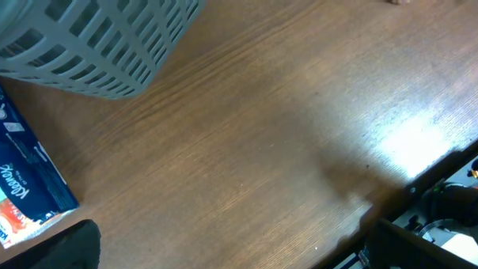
How far is the long Kleenex tissue pack beyond where the jaws currently end, along the gripper axis? (Unit: m)
0.174
The gripper needs to line up with the basket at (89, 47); what side-to-side move does that take? (Unit: m)
left by 0.112
How far does the basket lie from the point of view of this shot? (Unit: m)
0.186
In which direction and by how much should the end effector translate sideways to align with the long Kleenex tissue pack? (Unit: m)
left by 0.254
